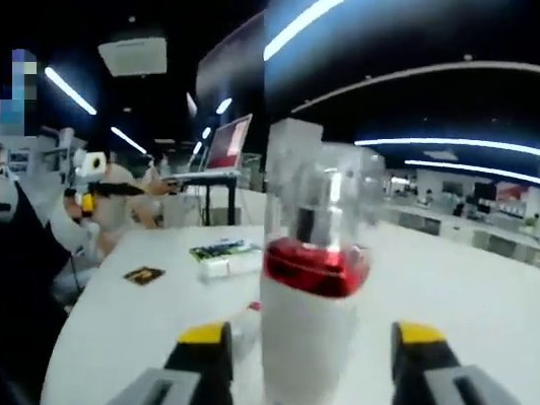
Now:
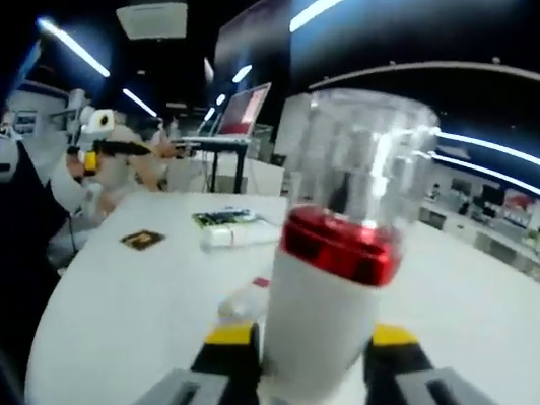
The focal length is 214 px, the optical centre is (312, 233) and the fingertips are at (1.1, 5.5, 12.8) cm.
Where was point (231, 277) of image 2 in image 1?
[229, 304]
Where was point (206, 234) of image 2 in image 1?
[203, 267]
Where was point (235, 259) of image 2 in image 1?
[232, 287]
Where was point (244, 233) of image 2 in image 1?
[240, 263]
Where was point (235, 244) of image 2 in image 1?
[232, 273]
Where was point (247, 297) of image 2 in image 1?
[244, 321]
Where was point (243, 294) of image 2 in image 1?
[240, 318]
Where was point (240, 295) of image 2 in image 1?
[237, 319]
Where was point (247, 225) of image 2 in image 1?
[242, 255]
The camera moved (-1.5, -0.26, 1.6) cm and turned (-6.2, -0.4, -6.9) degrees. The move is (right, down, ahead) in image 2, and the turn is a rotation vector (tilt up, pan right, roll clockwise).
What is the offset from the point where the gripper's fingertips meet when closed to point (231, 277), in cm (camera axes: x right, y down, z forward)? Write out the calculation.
In image 1: (229, 304)
Lens distortion: small
Without the rotation = (229, 304) rotated by (6.2, 0.4, 6.9) degrees = (227, 269)
Shift in y = 269 - 277 = -8 px, too small to triangulate
Estimated depth: about 24.0 cm
Right of the camera: about -9.6 cm
Down from the camera: about 5.3 cm
From the fingertips = (right, down, depth) - fingertips = (-9.6, 5.3, 24.0) - (1.1, 5.5, 12.8) = (-10.7, -0.2, 11.2) cm
Between the fingers? no
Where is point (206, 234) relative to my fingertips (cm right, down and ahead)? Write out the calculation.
In image 1: (203, 267)
Lens distortion: too large to triangulate
Estimated depth: about 29.7 cm
Right of the camera: about -16.1 cm
Down from the camera: about 0.3 cm
From the fingertips = (right, down, depth) - fingertips = (-16.1, 0.3, 29.7) - (1.1, 5.5, 12.8) = (-17.2, -5.2, 16.9) cm
Between the fingers? no
